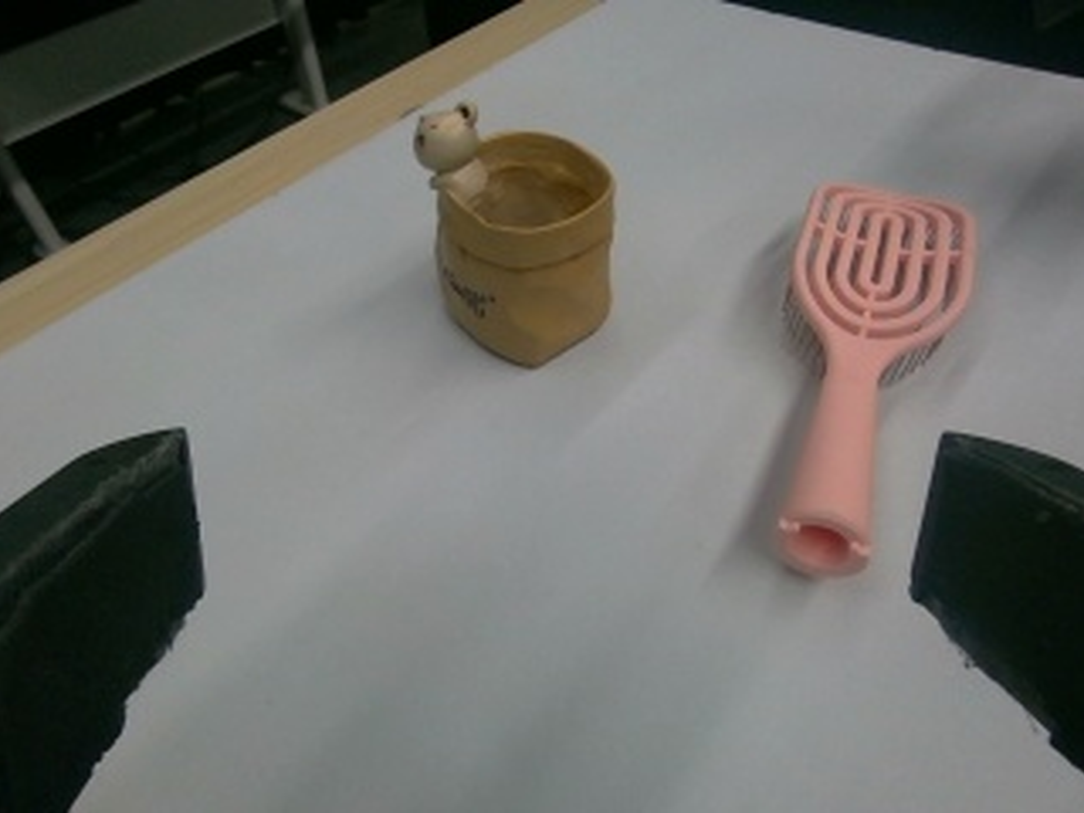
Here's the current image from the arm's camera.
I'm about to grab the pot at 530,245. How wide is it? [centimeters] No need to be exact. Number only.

8

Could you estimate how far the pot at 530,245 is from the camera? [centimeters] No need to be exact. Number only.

29

